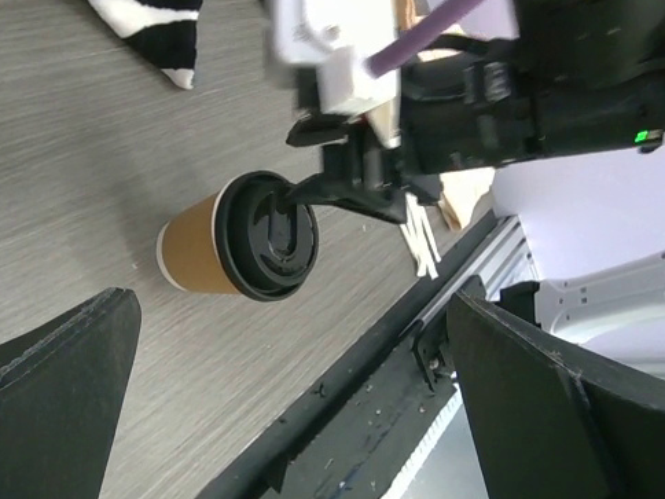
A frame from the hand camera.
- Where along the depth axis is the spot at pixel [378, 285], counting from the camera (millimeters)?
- ~612 mm.
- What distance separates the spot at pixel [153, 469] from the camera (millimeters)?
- ~379 mm.
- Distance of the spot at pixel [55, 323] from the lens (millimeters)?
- ~108 mm.
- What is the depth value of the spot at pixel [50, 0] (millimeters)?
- ~368 mm.
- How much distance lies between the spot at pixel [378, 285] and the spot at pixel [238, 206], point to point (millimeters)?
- ~300 mm.
